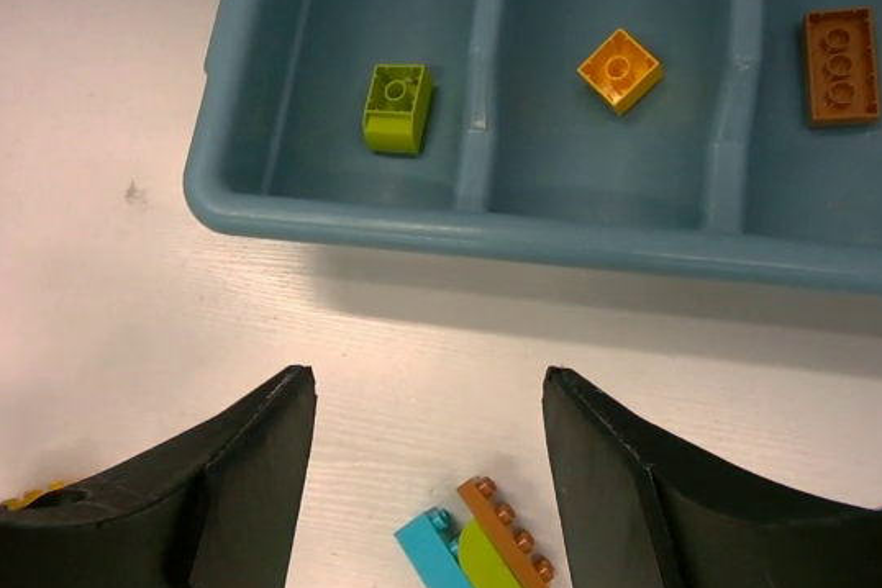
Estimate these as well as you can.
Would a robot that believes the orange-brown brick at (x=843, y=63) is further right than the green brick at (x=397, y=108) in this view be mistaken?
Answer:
no
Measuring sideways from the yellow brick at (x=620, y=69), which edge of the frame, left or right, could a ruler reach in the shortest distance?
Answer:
right
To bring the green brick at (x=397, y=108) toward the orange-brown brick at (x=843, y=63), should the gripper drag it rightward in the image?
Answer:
yes
